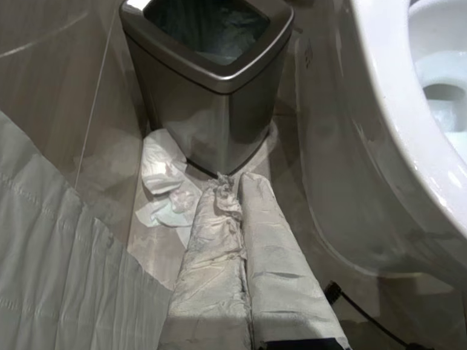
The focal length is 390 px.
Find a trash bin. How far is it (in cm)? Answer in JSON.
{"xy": [209, 35], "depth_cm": 66.2}
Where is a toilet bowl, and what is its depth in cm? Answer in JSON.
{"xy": [440, 74], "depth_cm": 54.3}
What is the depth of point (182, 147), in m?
0.77
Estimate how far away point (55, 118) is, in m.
0.42
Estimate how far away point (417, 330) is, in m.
0.67
